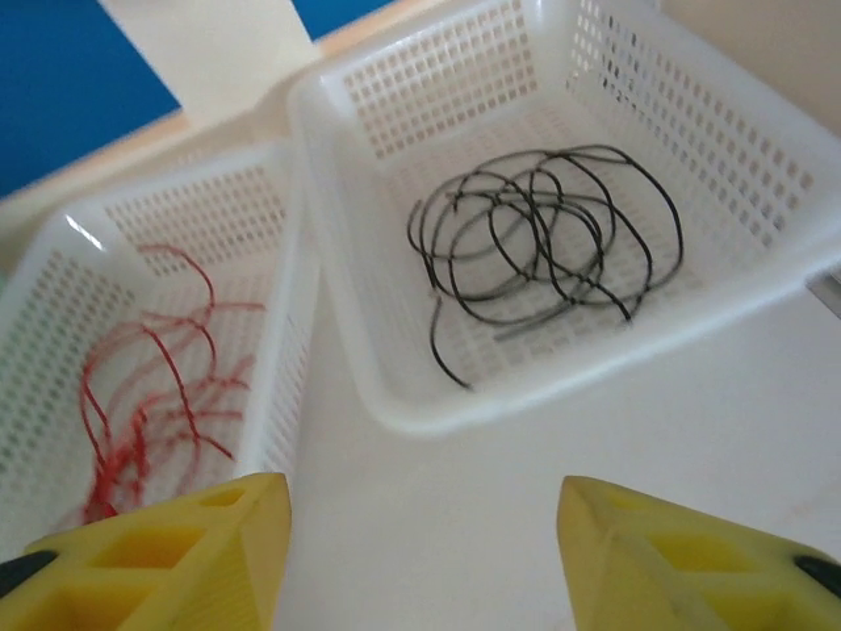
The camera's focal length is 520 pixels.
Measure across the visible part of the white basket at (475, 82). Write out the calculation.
Real size ≈ 26.6 cm
Edges: (325, 267), (773, 93)
Size in pixels = √((773 − 325)² + (267 − 93)²) = 481 px
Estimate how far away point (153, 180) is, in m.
0.435
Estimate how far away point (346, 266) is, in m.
0.308
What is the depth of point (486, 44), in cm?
44.7
